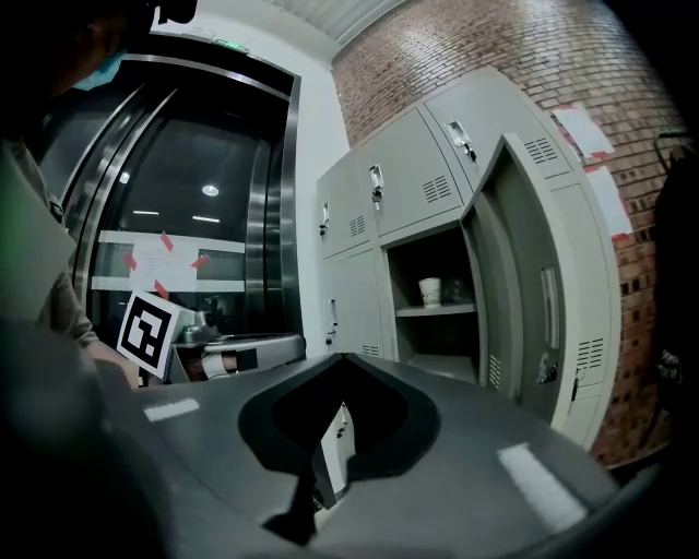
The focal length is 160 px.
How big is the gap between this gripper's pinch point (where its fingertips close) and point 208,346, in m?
0.122

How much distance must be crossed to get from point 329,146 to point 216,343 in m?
1.361

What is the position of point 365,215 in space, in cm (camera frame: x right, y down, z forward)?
(5.5, -20.9, 55.7)

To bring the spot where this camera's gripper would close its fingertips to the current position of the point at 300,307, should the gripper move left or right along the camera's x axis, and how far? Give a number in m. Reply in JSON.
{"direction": "left", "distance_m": 0.189}

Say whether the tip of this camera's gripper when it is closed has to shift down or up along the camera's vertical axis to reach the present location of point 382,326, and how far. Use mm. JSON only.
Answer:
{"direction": "down", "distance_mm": 108}

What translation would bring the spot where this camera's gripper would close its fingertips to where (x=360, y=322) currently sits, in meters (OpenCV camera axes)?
(0.046, 0.111, 0.448)

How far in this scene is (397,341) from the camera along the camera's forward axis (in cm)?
47.9

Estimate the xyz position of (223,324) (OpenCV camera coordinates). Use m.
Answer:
(-0.550, 0.216, 0.598)

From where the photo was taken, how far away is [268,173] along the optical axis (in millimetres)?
848

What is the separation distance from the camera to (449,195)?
1.181 feet

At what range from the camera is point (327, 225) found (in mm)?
711

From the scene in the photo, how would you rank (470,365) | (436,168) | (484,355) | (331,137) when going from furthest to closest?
(331,137)
(470,365)
(436,168)
(484,355)

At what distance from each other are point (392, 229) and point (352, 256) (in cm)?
18.0

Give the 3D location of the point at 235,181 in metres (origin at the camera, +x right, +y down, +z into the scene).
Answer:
(-0.622, -0.509, 0.719)

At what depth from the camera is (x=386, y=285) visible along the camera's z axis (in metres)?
0.499

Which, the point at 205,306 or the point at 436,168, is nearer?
the point at 436,168

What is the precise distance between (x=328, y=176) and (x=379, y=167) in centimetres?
31.2

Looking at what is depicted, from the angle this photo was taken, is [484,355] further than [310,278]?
No

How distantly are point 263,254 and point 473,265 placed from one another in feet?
2.789

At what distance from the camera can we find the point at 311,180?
847 mm

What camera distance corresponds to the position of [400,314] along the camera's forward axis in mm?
502

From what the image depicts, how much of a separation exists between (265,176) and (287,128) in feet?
1.044

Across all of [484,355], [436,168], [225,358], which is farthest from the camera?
[436,168]

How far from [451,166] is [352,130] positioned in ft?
4.448

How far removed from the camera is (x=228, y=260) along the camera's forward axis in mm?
661

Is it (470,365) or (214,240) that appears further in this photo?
(214,240)

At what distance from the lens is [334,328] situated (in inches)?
25.67
